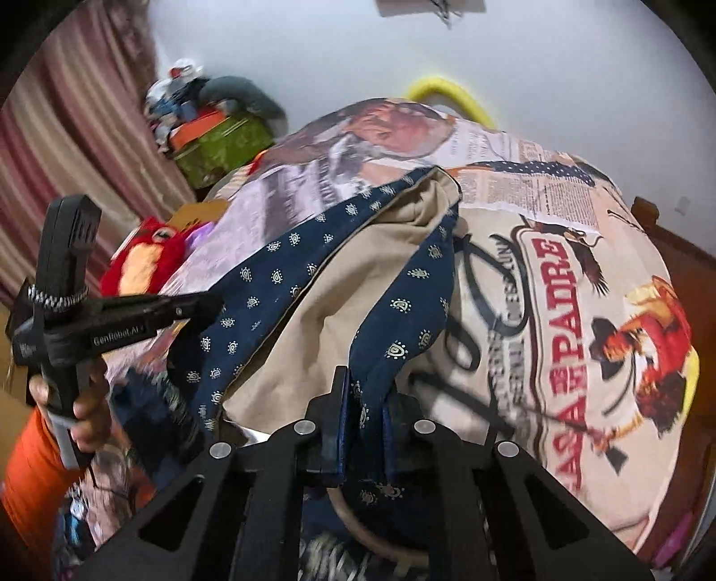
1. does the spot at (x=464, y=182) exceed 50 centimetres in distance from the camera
no
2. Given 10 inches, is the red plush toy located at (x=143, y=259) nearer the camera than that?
no
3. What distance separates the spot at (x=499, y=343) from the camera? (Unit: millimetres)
192
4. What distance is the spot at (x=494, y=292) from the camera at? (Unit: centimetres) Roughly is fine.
21
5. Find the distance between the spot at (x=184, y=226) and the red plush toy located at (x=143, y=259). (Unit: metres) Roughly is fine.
0.27
